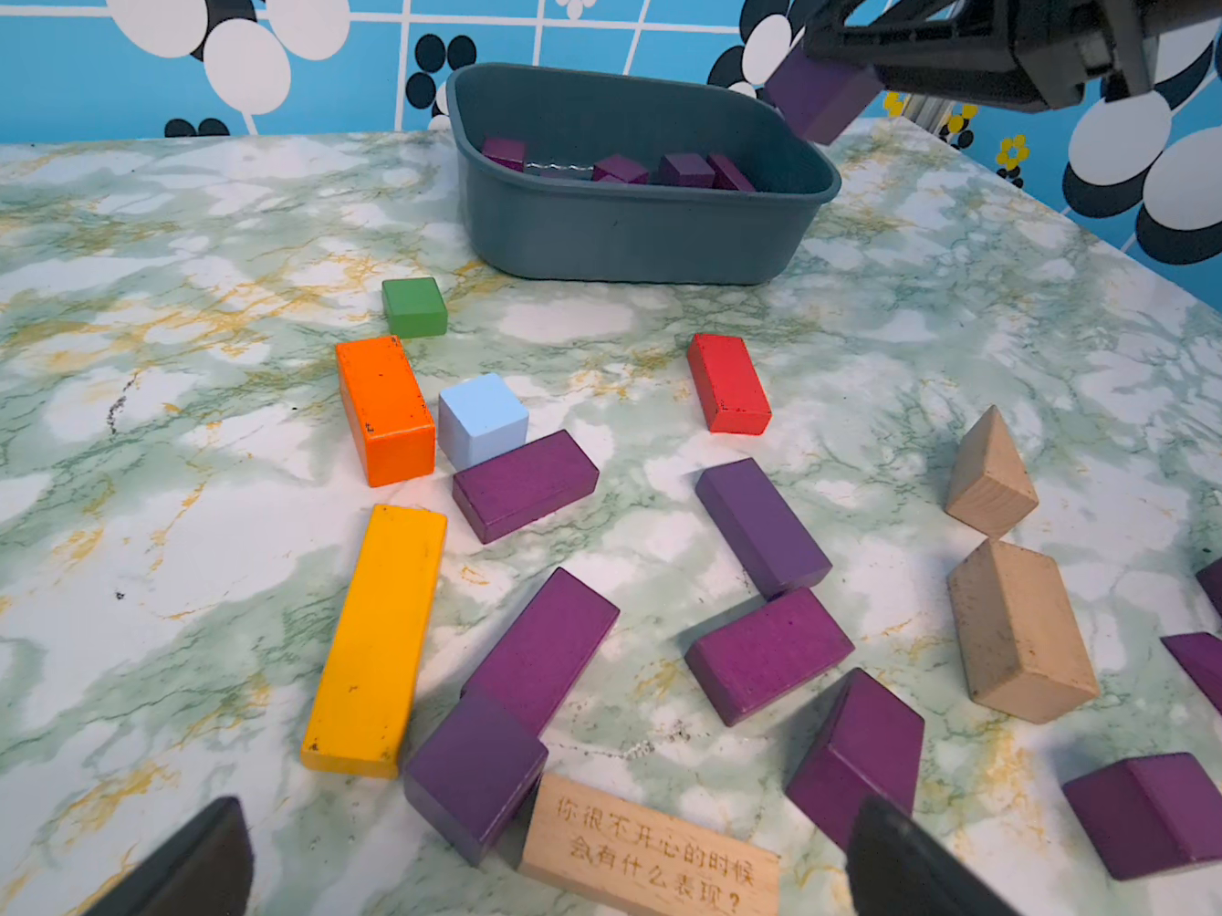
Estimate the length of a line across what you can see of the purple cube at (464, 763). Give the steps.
Real span ≈ 3.2 cm
Edge pixels: (431, 735), (518, 810)
Span in the image = √((518 - 431)² + (810 - 735)²) = 115 px
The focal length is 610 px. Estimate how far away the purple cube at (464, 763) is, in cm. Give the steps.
Distance from the camera = focal length × real span / span in the image = 610 × 3.2 / 115 = 17.0 cm
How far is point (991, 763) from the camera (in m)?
0.230
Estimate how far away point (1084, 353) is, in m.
0.430
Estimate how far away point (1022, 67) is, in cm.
19.3
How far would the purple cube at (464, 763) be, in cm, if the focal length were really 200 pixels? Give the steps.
Distance from the camera = focal length × real span / span in the image = 200 × 3.2 / 115 = 5.6 cm
